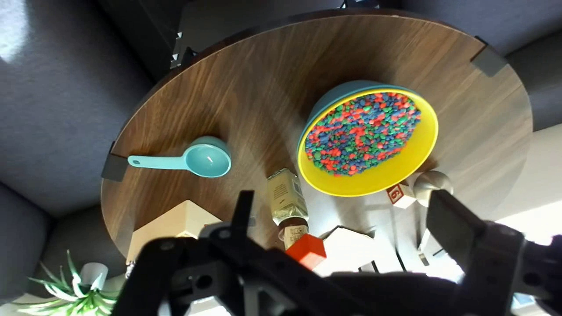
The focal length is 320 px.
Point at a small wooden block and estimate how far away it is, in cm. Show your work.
Location: (401, 194)
Opposite edges: (390, 201), (411, 191)
Apparent size = sqrt((411 - 390)^2 + (201 - 191)^2) = 23 px
Real size ≈ 4.0 cm
Depth = focal length * real size / apparent size = 320 * 4.0 / 23 = 55.7 cm
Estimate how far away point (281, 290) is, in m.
0.082
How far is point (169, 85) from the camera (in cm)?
38.2
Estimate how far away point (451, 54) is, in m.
0.401
